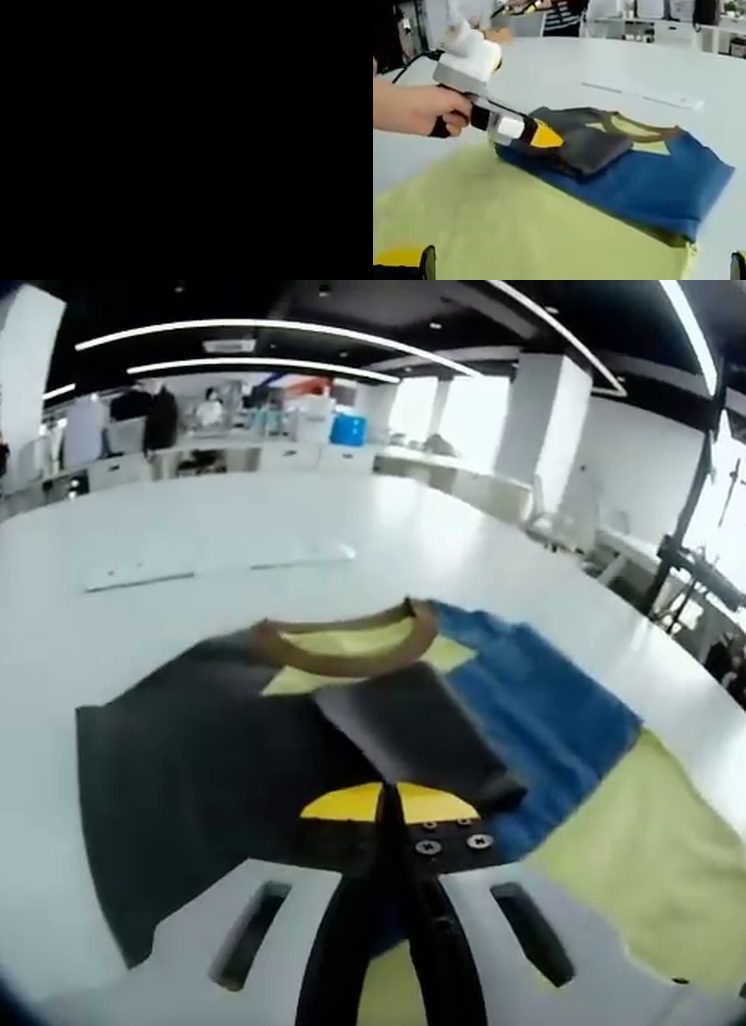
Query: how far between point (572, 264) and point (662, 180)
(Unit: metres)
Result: 0.146
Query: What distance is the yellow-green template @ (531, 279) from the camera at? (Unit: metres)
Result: 0.203
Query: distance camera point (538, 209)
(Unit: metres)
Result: 0.279
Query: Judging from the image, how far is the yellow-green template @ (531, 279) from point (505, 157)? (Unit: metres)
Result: 0.203
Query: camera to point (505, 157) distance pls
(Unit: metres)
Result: 0.373
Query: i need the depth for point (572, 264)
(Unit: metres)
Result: 0.212
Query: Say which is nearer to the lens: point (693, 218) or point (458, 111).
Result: point (693, 218)
